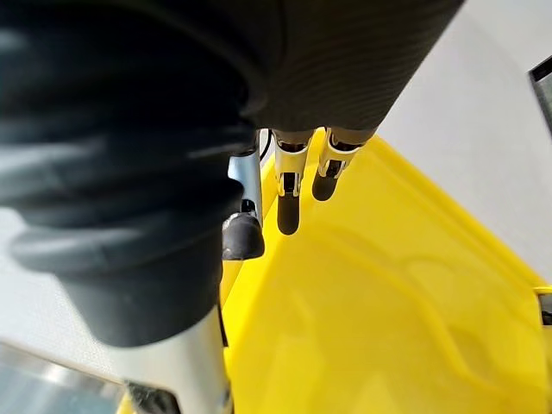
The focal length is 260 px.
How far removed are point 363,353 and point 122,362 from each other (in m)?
0.215

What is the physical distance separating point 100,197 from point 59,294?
0.434 feet

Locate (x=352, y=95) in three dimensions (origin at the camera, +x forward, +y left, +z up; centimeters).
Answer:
(7.2, -2.3, 3.4)

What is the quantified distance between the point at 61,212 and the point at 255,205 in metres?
0.090

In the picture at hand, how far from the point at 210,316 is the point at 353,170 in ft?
0.760

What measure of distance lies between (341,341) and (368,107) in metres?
0.198

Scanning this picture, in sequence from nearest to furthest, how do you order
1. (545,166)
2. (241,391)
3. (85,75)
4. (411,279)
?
(85,75)
(241,391)
(411,279)
(545,166)

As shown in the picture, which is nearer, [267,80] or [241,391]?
[267,80]

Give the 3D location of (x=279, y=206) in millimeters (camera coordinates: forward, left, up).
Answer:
(161, -7, 7)

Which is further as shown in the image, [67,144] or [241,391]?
[241,391]

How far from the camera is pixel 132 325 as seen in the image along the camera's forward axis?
0.056 meters

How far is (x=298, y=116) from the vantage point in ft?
0.263

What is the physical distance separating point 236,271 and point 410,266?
17.3cm

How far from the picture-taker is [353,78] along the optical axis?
65mm

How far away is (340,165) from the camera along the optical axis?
5.40 inches

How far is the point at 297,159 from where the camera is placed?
13.3cm

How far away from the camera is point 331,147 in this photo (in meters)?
0.123

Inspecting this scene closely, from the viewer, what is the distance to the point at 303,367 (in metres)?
0.202

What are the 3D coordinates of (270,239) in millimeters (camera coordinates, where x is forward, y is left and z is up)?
(213, -1, -18)

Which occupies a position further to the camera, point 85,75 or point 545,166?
point 545,166

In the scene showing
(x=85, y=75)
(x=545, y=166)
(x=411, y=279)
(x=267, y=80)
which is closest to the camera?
(x=85, y=75)

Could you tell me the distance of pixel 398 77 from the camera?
6.8 centimetres

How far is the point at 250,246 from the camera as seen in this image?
0.119m
